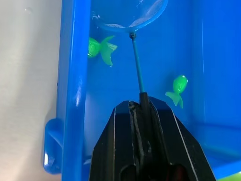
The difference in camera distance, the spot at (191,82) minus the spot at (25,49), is 0.073 m.
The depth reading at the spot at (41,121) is 0.168 m.
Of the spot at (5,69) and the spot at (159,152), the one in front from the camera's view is the spot at (159,152).
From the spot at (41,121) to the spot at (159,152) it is 0.135 m.
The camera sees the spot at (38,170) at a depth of 0.165 m.
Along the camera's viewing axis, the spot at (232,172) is 0.173 m out.
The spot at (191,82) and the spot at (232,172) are 0.111 m apart.
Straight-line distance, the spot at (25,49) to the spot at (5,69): 0.023 m.
